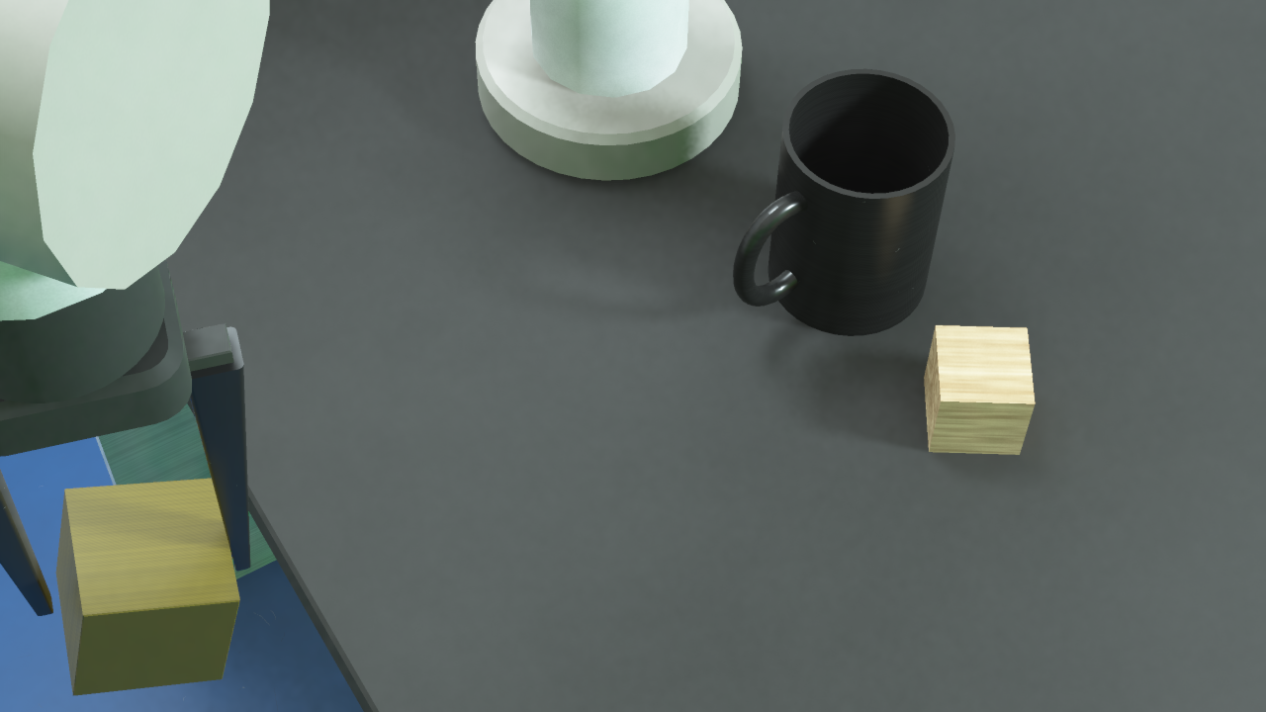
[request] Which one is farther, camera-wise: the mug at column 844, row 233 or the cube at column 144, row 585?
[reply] I'd go with the mug.
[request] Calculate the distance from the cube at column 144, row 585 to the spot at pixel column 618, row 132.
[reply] About 0.424 meters, straight-line.
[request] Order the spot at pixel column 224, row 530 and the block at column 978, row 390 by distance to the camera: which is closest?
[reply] The spot at pixel column 224, row 530 is closest.
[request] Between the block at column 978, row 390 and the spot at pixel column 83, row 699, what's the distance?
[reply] Best guess: 1.032 meters.
